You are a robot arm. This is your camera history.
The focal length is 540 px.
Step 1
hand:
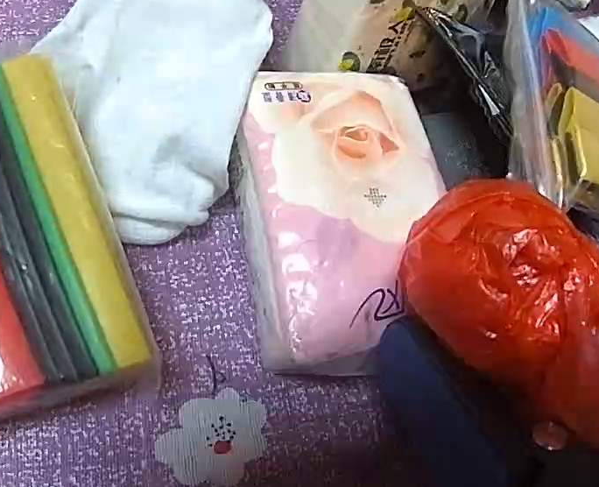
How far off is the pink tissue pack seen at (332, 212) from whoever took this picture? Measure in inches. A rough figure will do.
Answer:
5 inches
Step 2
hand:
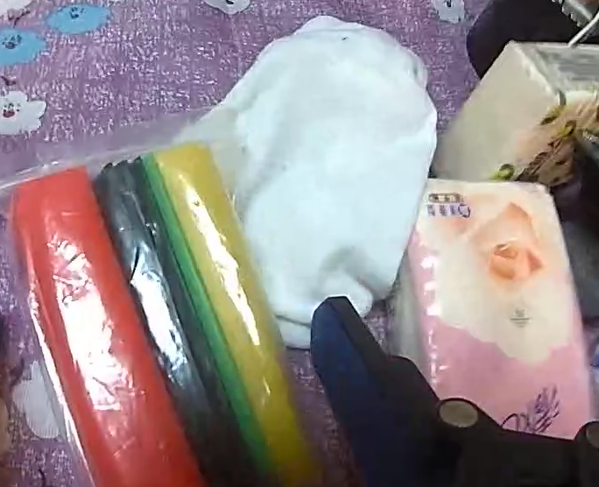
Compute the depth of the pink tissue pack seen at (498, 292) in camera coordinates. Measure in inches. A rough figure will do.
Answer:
5 inches
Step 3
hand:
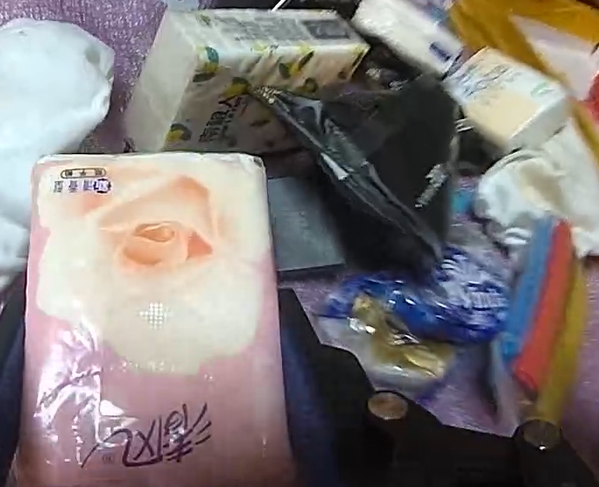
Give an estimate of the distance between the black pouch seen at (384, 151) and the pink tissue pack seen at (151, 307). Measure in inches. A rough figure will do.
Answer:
3 inches
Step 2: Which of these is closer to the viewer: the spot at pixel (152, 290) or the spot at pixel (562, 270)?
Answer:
The spot at pixel (152, 290)
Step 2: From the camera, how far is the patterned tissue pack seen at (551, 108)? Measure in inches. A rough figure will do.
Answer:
5 inches
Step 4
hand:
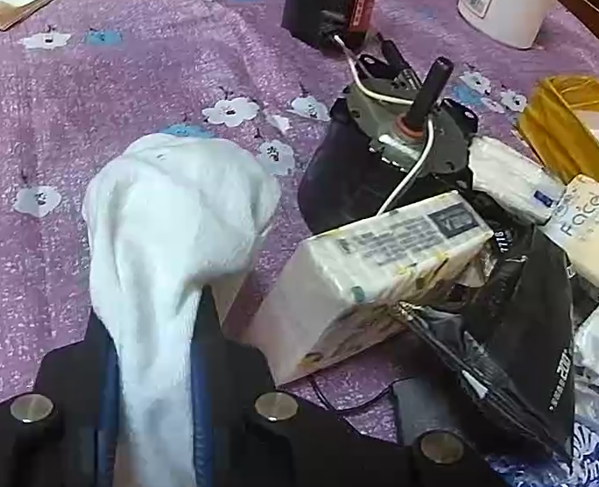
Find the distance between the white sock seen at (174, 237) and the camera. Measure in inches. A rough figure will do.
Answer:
4 inches
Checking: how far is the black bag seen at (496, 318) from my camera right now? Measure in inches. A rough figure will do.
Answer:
6 inches
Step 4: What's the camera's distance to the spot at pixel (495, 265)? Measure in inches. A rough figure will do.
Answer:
7 inches
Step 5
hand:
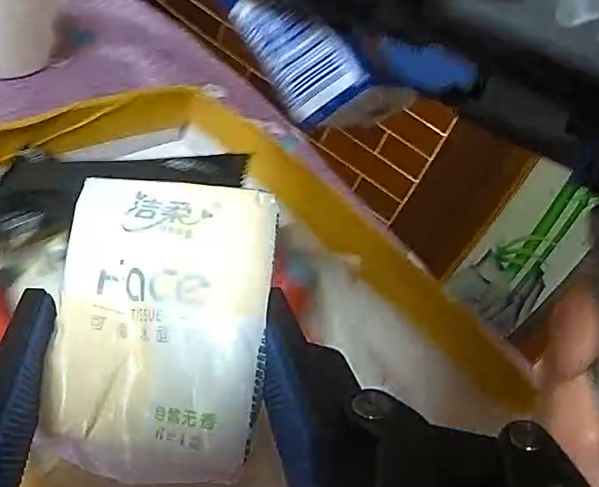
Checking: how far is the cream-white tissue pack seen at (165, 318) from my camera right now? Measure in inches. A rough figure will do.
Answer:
4 inches
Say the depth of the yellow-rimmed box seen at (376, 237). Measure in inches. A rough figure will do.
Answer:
13 inches
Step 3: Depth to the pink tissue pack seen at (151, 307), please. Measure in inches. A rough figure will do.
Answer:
4 inches
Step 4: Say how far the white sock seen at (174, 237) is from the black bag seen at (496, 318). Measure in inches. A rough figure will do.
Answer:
4 inches
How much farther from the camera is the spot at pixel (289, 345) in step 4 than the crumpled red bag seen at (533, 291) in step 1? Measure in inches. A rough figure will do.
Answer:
3 inches
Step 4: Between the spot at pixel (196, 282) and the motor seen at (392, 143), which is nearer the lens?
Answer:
The spot at pixel (196, 282)
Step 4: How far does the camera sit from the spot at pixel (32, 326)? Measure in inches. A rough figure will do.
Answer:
6 inches
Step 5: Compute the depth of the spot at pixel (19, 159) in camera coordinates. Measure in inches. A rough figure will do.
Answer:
9 inches
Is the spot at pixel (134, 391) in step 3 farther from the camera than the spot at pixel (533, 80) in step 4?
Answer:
No
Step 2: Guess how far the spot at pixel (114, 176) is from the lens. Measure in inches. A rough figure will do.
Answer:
4 inches
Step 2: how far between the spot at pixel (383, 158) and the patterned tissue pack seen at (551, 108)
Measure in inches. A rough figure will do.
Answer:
2 inches
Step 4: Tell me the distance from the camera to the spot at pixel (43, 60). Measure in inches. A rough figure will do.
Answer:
9 inches
